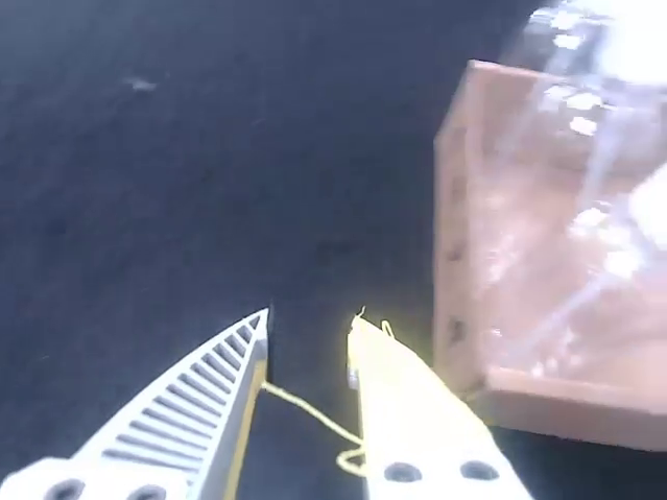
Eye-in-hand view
**Measured from the camera, is pixel (x=476, y=446) farther than pixel (x=320, y=233)? Reply YES or NO.**
NO

**How far apart are pixel (x=95, y=197) and pixel (x=415, y=253) in real space, point to point, in inches? A rough figure will do. Just the number.**
6

**How far away from the viewer does pixel (x=415, y=253) sit, in inches? A rough figure will do. Just the number.**
9

**pixel (x=95, y=197) vs pixel (x=78, y=61), which is further away**
pixel (x=78, y=61)

**distance from camera to pixel (x=89, y=319), in inches? A rough figure will do. Just the number.**
8

**Straight-line distance, pixel (x=78, y=61) to pixel (x=320, y=233), in inches? A rough figure will do. Just the number.**
7

